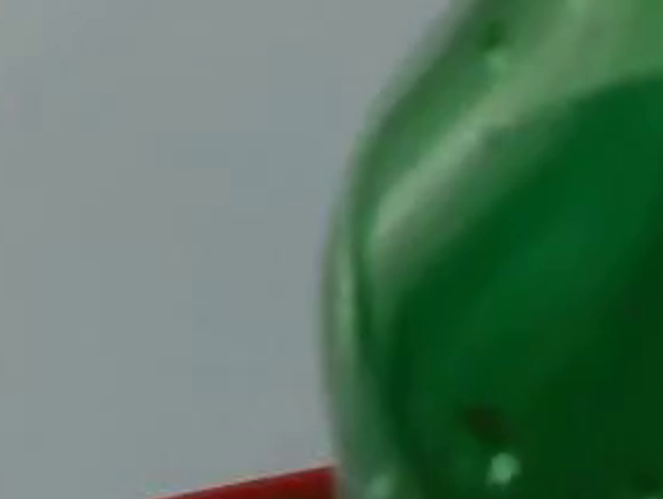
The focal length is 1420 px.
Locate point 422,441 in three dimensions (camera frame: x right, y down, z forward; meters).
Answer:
(0.017, 0.036, 0.269)

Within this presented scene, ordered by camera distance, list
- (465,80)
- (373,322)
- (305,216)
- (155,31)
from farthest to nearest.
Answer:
(155,31) → (465,80) → (305,216) → (373,322)

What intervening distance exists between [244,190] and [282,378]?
63mm

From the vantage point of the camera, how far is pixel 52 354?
0.29 m

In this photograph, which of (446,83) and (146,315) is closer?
(146,315)

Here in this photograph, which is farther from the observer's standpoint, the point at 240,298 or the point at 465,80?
the point at 465,80

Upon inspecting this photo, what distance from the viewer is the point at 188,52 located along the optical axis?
0.38m

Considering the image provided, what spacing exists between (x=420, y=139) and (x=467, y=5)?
0.216ft

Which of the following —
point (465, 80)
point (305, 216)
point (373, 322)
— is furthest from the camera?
point (465, 80)

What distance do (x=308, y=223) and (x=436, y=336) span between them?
0.161 feet

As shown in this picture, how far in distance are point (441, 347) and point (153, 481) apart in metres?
0.06

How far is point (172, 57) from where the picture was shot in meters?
0.38

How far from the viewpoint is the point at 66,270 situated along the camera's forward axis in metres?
0.31

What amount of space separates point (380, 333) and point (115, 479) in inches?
2.45

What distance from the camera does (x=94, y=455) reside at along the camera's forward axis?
267 mm

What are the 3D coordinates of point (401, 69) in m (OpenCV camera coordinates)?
(0.018, -0.046, 0.371)

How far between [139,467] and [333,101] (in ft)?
0.42

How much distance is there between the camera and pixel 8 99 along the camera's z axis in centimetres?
36.0

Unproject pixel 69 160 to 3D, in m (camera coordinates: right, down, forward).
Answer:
(-0.063, -0.021, 0.340)

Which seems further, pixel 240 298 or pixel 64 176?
pixel 64 176

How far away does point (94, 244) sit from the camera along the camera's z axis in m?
0.32

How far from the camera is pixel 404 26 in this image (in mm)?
387

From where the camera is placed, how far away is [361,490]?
0.26m
